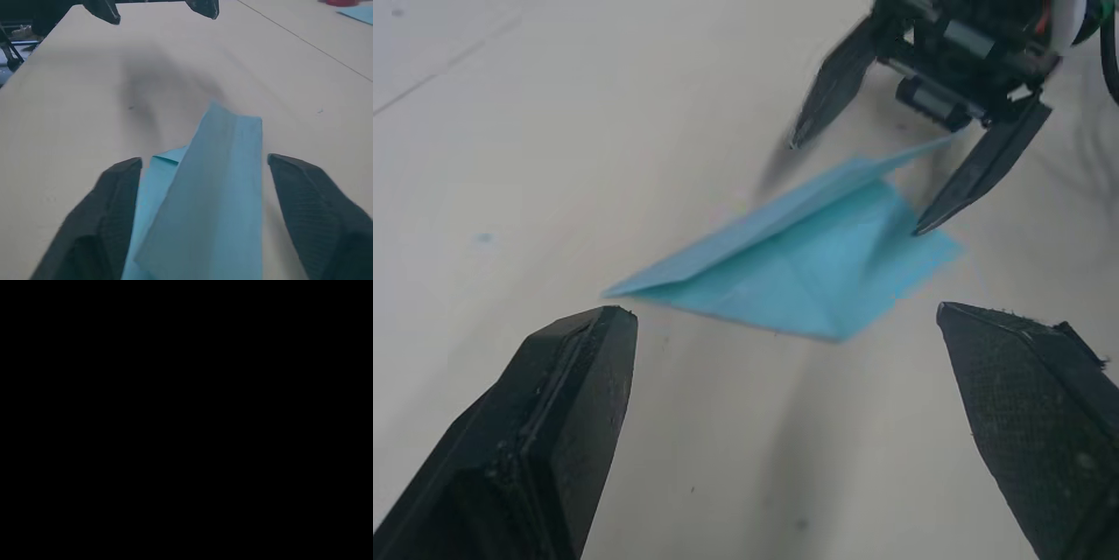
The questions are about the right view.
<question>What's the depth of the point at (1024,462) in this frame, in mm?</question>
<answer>~70 mm</answer>
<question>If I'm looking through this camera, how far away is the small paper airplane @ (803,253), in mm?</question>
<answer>~209 mm</answer>
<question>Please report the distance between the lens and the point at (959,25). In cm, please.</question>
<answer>~17.9 cm</answer>
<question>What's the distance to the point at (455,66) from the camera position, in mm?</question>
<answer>~249 mm</answer>
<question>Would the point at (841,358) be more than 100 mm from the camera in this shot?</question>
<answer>yes</answer>
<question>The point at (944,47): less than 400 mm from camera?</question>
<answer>yes</answer>
